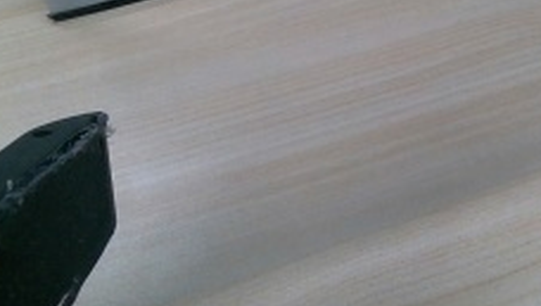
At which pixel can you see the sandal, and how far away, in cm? I don't see any sandal in this image.
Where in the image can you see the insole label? I can't find the insole label in this picture.
